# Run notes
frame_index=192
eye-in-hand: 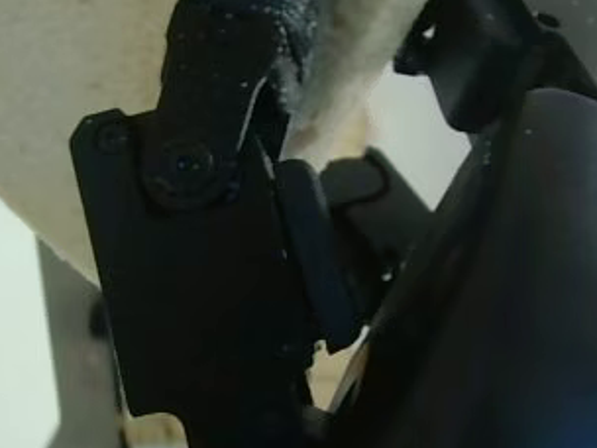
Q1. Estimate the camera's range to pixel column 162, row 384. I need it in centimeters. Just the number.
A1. 7.5

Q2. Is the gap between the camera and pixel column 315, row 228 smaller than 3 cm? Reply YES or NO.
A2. NO

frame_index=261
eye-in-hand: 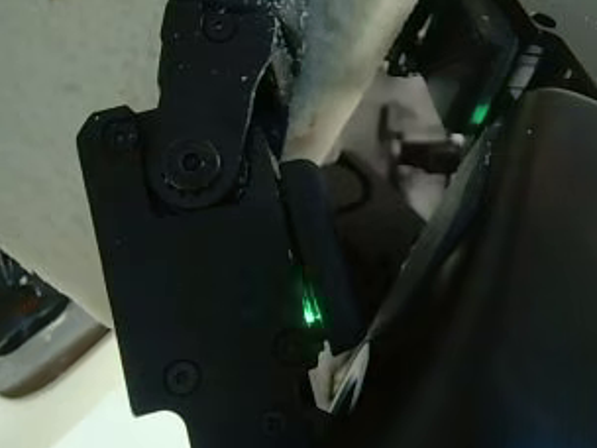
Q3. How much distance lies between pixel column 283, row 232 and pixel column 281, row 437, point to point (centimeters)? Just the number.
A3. 2.5

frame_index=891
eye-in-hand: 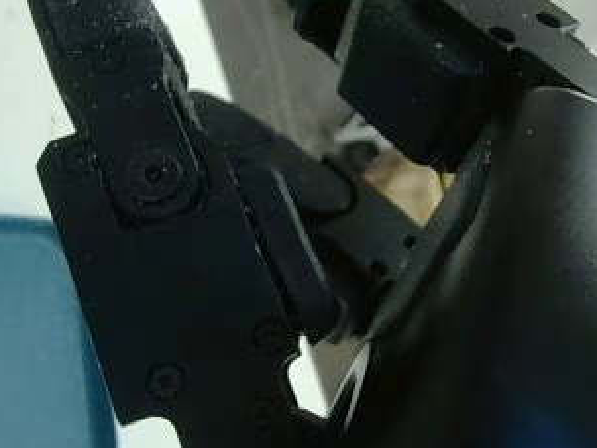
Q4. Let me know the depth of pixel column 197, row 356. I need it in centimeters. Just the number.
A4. 7.2

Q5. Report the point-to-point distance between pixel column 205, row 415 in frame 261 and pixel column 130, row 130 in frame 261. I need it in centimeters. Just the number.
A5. 3.8

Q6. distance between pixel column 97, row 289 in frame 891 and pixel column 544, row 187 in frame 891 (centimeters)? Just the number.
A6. 5.4

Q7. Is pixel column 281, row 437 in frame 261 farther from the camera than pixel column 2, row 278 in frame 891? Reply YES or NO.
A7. NO

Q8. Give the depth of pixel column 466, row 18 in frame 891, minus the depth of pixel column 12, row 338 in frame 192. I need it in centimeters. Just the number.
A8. -49.6

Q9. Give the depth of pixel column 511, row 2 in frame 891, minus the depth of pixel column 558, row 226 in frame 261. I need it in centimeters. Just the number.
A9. 3.0

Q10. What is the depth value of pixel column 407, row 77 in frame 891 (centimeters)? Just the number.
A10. 9.1

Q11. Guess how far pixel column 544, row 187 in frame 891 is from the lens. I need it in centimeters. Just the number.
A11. 6.1

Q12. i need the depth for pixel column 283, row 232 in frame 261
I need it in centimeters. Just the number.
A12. 7.6

